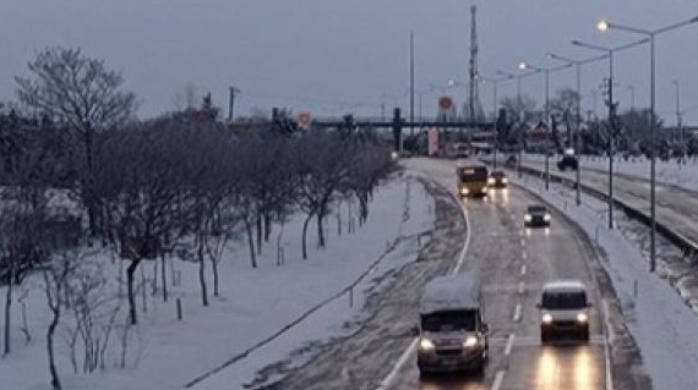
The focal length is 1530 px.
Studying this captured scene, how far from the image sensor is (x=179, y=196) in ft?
199

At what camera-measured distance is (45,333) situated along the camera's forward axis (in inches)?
2008

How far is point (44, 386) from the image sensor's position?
1719 inches

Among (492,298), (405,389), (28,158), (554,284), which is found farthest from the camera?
(28,158)

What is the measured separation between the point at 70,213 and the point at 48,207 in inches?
43.3

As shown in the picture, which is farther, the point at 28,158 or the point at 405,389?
the point at 28,158

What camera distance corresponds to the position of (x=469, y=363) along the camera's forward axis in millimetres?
43022

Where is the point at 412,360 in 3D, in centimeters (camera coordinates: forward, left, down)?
(4648, -192, 504)

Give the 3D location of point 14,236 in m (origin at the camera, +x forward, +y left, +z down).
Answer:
(56.62, 12.09, 1.53)

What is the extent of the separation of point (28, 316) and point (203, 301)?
25.6ft

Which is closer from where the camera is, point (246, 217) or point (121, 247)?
point (121, 247)

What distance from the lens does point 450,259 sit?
2989 inches

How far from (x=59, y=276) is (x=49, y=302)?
995 mm

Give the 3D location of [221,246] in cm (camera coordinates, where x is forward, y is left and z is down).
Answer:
(6893, 568, 231)

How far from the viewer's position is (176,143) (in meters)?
74.9

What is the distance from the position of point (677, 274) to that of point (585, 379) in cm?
2635

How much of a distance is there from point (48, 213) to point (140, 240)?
15246 millimetres

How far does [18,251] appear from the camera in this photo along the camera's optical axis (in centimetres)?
5854

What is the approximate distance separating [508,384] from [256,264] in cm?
3548

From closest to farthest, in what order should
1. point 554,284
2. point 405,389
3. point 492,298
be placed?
point 405,389
point 554,284
point 492,298

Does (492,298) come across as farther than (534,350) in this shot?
Yes

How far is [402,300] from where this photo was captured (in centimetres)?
6160

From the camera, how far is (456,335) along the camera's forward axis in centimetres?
4279
